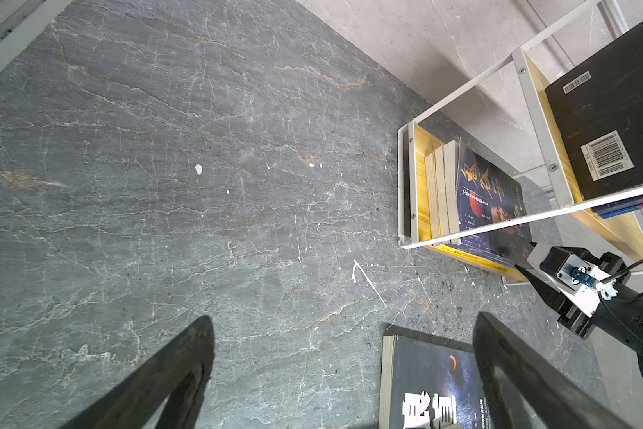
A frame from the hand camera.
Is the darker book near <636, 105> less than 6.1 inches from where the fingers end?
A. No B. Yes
A
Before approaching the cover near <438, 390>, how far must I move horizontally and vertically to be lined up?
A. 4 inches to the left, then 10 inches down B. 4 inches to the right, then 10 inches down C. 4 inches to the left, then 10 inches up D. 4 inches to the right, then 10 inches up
B
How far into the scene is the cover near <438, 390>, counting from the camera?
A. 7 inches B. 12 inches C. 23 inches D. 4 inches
B
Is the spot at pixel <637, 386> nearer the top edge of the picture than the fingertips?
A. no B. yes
A
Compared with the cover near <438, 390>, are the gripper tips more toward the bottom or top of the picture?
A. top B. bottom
A
